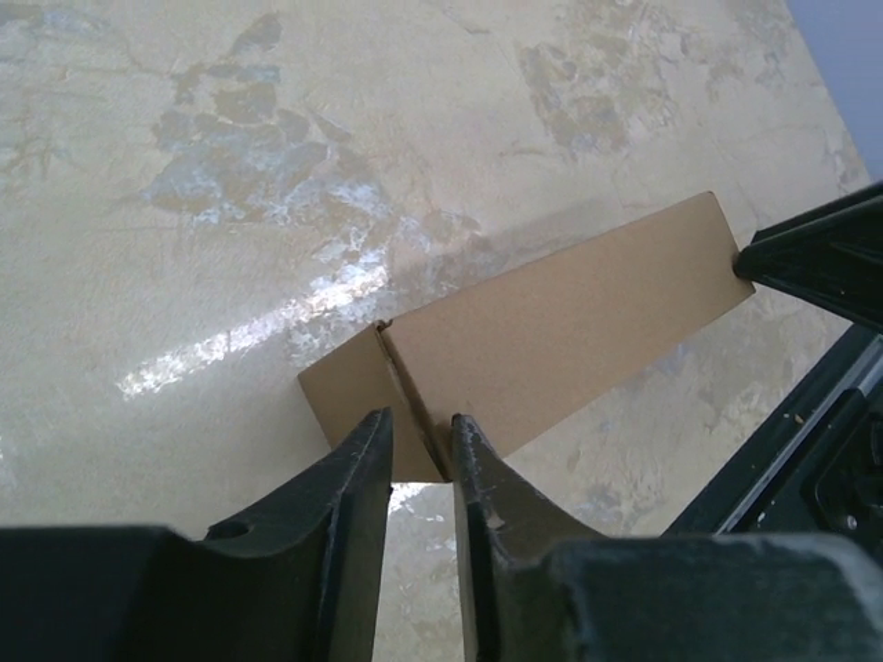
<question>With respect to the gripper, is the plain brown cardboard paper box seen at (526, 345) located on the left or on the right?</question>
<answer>Right</answer>
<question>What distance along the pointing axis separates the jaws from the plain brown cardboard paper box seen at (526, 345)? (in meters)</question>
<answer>Approximately 0.031 meters</answer>
